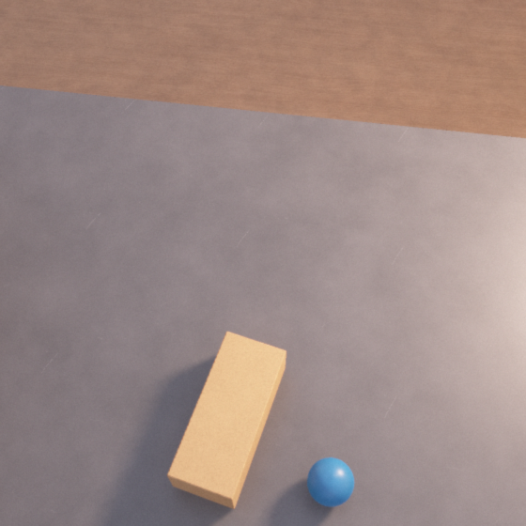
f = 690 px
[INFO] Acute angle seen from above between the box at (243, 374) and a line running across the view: 70°
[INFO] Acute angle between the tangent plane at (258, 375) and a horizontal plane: 0°
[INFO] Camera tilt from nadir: 29°
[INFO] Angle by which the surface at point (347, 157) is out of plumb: 90°
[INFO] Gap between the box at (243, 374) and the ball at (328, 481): 5.1 cm
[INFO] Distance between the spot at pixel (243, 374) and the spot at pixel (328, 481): 11.5 cm
